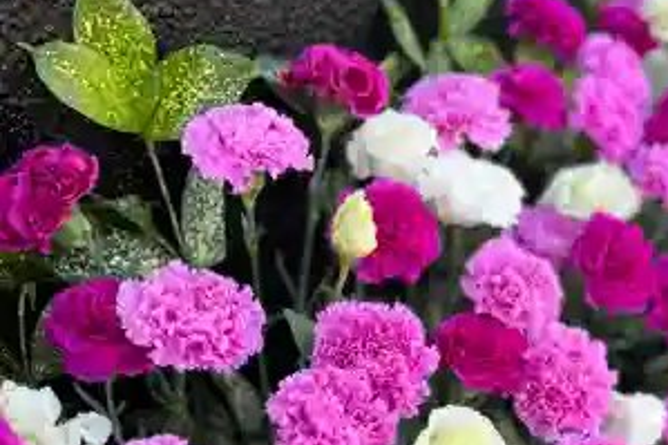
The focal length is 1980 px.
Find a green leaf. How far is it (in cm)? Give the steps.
Location: (94, 86)
Edges: (30, 50), (148, 117)
Size in the image = sqrt((148 - 30)^2 + (117 - 50)^2) = 136 px
Actual size: about 6.2 cm
Distance = focal length * actual size / size in the image = 1980 * 6.2 / 136 = 90.3 cm
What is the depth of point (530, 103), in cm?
109.7
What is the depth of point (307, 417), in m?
0.83
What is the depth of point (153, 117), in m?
0.93
